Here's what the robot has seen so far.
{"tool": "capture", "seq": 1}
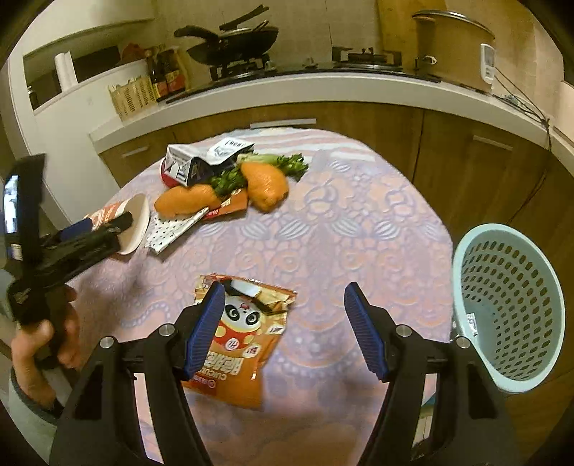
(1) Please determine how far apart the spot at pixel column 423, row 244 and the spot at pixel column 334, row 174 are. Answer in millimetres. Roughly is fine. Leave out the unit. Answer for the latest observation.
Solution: 145
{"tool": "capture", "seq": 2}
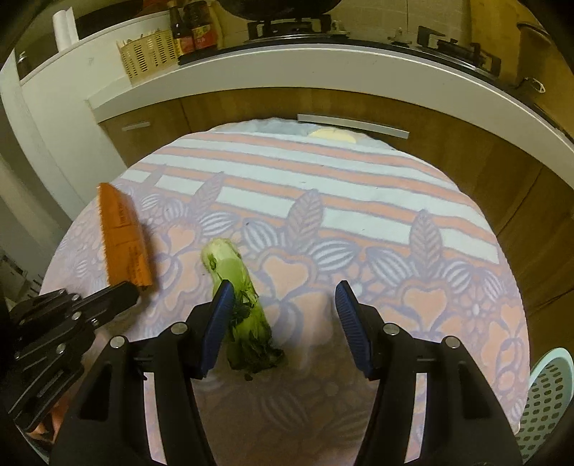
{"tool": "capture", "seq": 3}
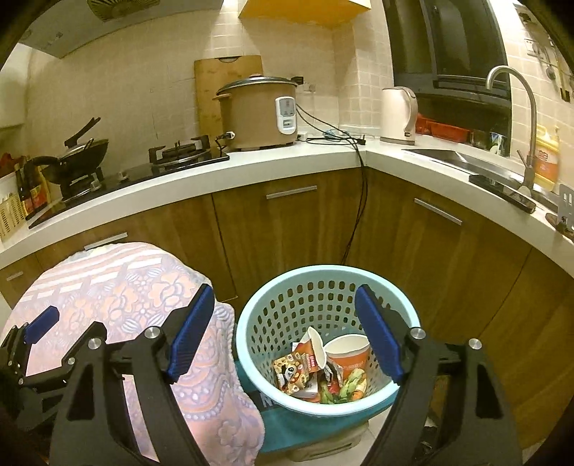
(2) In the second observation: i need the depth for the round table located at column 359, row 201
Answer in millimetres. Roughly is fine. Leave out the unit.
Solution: 179
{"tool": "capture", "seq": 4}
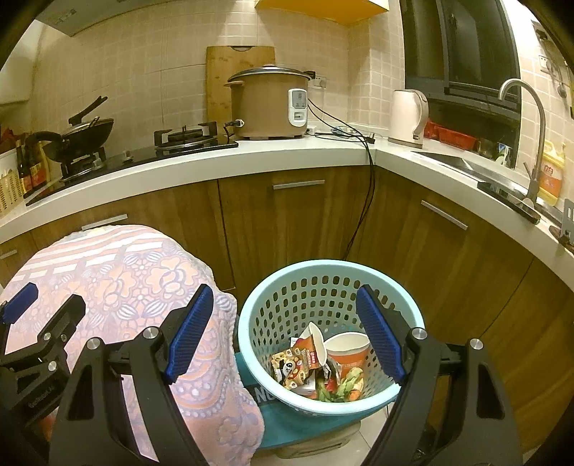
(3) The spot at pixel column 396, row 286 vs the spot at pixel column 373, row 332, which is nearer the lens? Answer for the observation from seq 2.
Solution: spot at pixel column 373, row 332
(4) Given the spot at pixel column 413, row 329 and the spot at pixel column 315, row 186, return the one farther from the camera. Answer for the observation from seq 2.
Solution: spot at pixel column 315, row 186
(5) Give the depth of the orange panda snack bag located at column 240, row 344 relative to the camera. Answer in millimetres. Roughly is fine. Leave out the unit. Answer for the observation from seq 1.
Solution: 154
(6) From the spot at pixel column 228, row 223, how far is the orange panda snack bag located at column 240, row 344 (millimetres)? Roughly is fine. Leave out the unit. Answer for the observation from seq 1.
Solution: 145
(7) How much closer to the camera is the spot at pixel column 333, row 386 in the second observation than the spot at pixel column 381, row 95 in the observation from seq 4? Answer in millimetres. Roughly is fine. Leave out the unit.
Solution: 799
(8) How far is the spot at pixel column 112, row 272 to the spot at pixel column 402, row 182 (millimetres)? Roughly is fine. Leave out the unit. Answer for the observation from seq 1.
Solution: 413
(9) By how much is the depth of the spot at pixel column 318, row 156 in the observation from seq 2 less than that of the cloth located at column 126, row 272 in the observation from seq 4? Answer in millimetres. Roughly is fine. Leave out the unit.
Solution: 51
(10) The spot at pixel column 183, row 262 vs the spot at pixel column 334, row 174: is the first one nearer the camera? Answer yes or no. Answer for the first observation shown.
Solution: yes
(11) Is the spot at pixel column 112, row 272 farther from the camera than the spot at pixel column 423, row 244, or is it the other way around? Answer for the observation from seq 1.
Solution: spot at pixel column 112, row 272
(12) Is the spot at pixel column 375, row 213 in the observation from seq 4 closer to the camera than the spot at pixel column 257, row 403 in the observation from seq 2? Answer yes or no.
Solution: no
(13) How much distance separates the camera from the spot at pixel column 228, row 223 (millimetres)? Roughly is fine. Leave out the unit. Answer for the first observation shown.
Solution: 255
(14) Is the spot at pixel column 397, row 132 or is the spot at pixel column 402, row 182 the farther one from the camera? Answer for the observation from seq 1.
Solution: spot at pixel column 397, row 132
